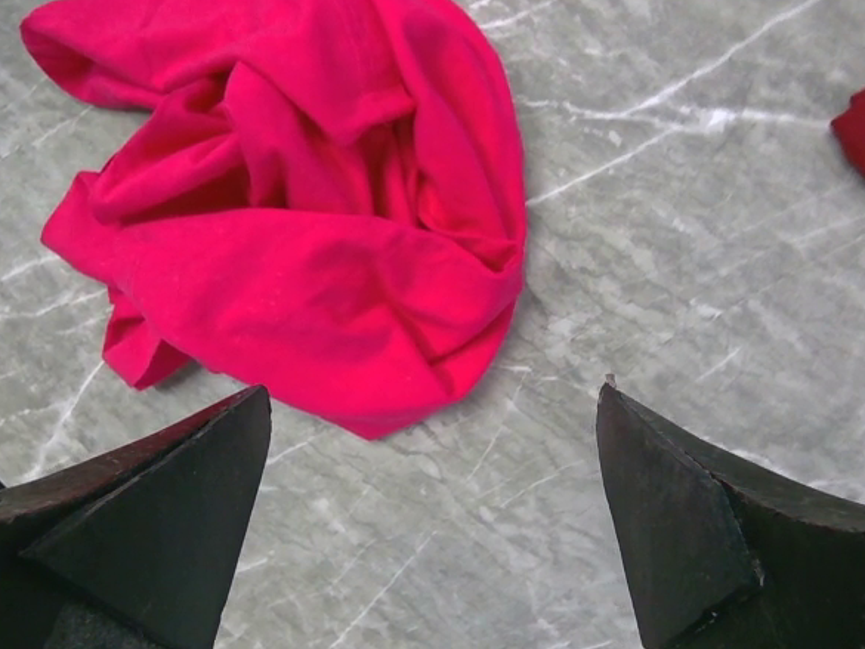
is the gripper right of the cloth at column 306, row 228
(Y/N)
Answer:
Y.
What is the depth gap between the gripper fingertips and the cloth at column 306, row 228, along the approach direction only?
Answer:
About 4.7 in.
